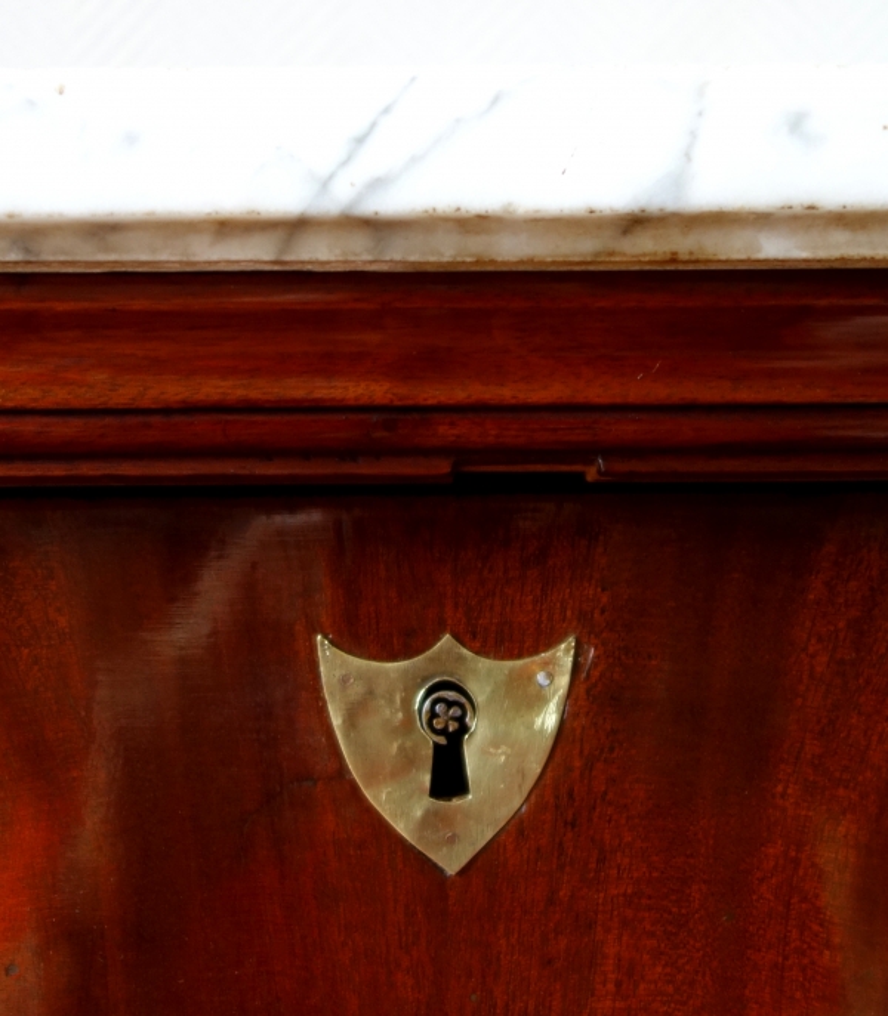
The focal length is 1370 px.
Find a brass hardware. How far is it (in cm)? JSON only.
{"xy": [450, 723], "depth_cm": 22.1}
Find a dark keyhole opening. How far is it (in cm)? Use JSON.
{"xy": [447, 737], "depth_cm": 22.3}
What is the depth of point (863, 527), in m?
0.219
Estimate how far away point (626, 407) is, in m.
0.197
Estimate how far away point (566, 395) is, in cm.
19.4
